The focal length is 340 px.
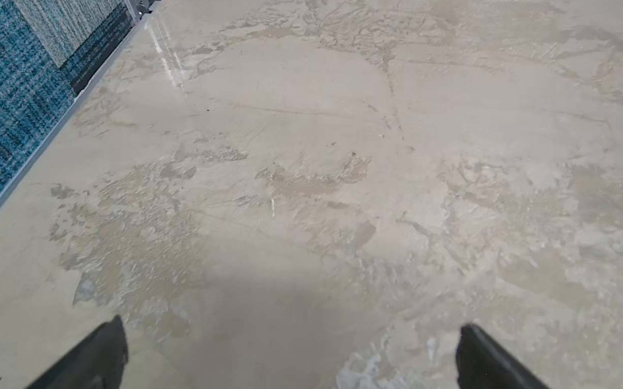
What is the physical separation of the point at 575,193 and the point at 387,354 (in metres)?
0.14

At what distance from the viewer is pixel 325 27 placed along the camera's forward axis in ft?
1.02

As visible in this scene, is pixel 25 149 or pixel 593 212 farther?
pixel 25 149

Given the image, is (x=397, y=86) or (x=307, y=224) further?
(x=397, y=86)

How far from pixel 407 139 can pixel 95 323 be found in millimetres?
208

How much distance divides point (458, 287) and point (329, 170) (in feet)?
0.31

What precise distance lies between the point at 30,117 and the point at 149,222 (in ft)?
0.68

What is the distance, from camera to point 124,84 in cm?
28.0

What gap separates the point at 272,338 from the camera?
6.73 inches

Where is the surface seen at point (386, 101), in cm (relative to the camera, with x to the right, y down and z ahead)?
(5.5, -6.6, 25.2)

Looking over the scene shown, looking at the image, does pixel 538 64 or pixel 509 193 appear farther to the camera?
pixel 538 64

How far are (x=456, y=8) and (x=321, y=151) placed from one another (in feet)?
0.69

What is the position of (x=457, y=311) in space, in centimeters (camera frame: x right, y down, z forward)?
(6.8, 5.1, 17.4)

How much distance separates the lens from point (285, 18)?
323 mm

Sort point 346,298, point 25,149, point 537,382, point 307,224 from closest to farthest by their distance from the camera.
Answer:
1. point 537,382
2. point 346,298
3. point 307,224
4. point 25,149

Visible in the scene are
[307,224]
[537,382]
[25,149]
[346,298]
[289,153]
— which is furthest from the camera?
[25,149]

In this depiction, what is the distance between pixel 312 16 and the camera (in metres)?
0.32

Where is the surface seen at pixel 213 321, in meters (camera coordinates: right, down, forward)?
(-0.050, 0.058, 0.176)

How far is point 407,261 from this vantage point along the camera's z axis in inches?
7.41

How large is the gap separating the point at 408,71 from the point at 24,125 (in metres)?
0.35

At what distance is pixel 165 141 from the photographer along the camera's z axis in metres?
0.24

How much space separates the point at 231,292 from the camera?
0.18 meters

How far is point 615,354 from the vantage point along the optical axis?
0.16m
